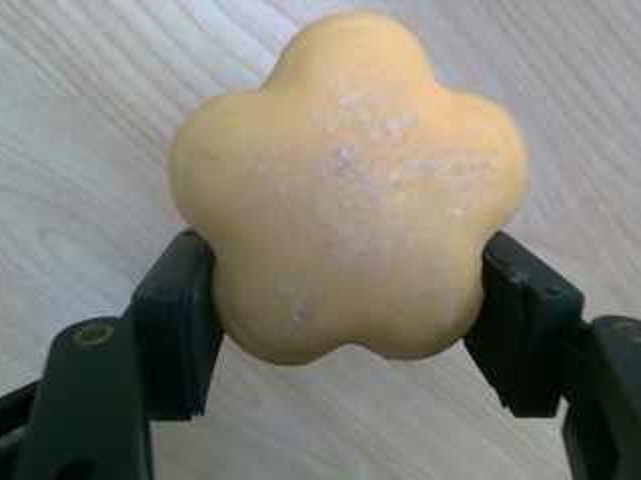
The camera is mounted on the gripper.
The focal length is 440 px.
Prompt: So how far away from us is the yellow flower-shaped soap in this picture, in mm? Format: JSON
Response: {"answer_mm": 66}

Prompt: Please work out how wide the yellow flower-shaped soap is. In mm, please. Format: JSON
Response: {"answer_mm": 58}

